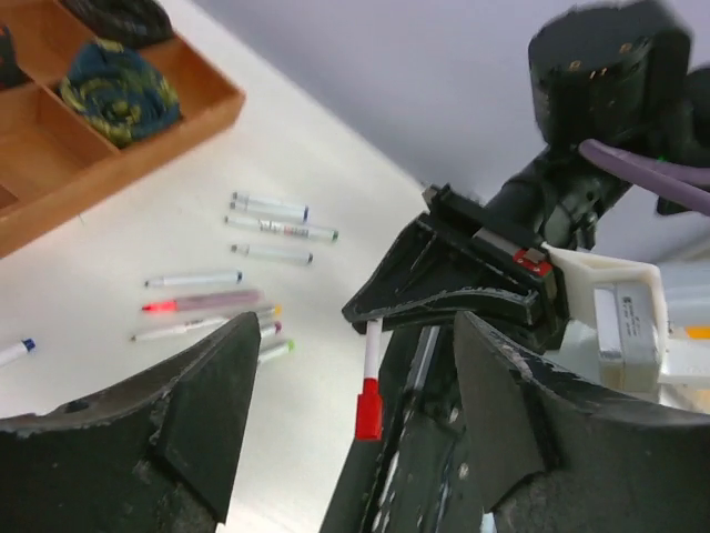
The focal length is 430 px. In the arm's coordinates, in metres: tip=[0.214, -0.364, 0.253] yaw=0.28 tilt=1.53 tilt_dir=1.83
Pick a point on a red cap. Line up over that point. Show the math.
Red cap: pixel (368, 422)
Where the gripper would land: (190, 463)
Gap right in the picture ≈ 0.061 m
Gap up in the picture ≈ -0.001 m
Picture right, in the arm's axes = (cos(yaw), sin(yaw)) = (cos(0.28), sin(0.28)) = (0.961, 0.276)
Picture up, in the arm's axes = (-sin(yaw), cos(yaw)) = (-0.276, 0.961)
Move = gap right × picture right + gap up × picture up = 0.061 × (0.961, 0.276) + (-0.001) × (-0.276, 0.961) = (0.059, 0.016) m
New position = tip + move = (0.214, -0.364) + (0.059, 0.016) = (0.273, -0.348) m
Length of the move = √(0.059² + 0.016²) = 0.061 m
Already lined up (within 0.02 m)? 0.061 ≥ 0.02, so no
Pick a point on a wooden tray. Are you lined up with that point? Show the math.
Wooden tray: pixel (60, 167)
Where the gripper would land: (190, 463)
Gap right in the picture ≈ -0.162 m
Gap up in the picture ≈ 0.217 m
Picture right, in the arm's axes = (cos(yaw), sin(yaw)) = (cos(0.28), sin(0.28)) = (0.961, 0.276)
Picture up, in the arm's axes = (-sin(yaw), cos(yaw)) = (-0.276, 0.961)
Move = gap right × picture right + gap up × picture up = -0.162 × (0.961, 0.276) + 0.217 × (-0.276, 0.961) = (-0.216, 0.164) m
New position = tip + move = (0.214, -0.364) + (-0.216, 0.164) = (-0.002, -0.200) m
Length of the move = √((-0.216)² + 0.164²) = 0.271 m
Lined up (within 0.02 m)? 0.271 ≥ 0.02, so no
